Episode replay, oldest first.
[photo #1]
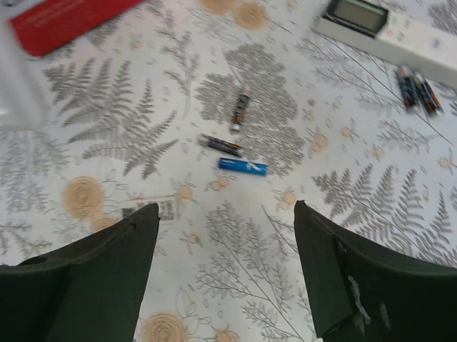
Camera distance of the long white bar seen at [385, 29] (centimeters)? 23.6 centimeters.
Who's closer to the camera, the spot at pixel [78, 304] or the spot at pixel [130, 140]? Going with the spot at pixel [78, 304].
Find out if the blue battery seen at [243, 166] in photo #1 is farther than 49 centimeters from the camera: Nope
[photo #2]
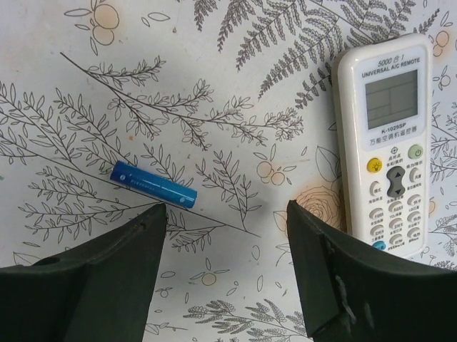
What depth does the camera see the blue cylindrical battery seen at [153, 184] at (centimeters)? The blue cylindrical battery seen at [153, 184] sits about 14.4 centimeters away.
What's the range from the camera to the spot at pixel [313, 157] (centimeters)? 16.3 centimeters or so.
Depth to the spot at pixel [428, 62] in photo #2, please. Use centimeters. The camera is 13.5 centimeters from the spot at pixel [428, 62] in photo #2.
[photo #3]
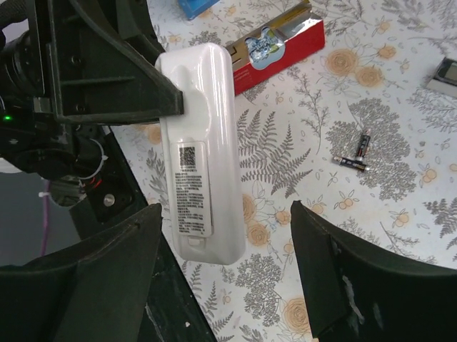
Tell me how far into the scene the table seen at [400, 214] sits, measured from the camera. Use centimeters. It's about 32.0 centimeters away.
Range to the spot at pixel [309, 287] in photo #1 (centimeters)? About 12.1 centimeters from the camera.
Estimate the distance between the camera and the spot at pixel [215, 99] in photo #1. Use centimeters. Estimated at 26.5 centimeters.
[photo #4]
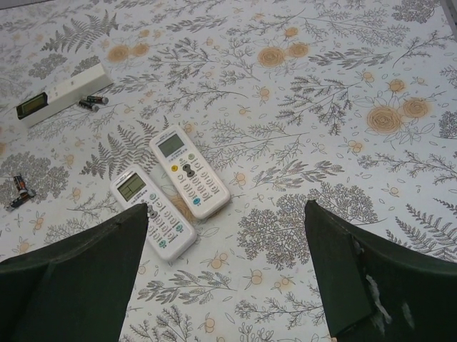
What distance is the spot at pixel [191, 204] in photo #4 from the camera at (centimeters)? Looks like 32.3 centimeters.
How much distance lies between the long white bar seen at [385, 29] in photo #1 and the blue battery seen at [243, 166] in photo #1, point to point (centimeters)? approx 16.9 centimeters
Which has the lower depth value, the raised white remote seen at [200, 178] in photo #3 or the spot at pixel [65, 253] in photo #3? The spot at pixel [65, 253] in photo #3.
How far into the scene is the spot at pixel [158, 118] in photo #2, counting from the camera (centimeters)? The spot at pixel [158, 118] in photo #2 sits about 13.7 centimeters away.
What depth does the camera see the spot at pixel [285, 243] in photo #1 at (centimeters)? Its depth is about 24.6 centimeters.
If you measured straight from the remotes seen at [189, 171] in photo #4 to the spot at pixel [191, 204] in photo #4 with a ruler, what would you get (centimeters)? It's about 4.1 centimeters.
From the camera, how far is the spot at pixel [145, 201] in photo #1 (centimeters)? Maybe 25.5 centimeters.
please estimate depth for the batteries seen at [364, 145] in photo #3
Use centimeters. 33.6 centimeters.
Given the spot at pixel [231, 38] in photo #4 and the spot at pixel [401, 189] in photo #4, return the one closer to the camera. The spot at pixel [401, 189] in photo #4 is in front.
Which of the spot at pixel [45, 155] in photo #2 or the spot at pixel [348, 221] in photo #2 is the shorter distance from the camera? Pretty sure it's the spot at pixel [45, 155] in photo #2.
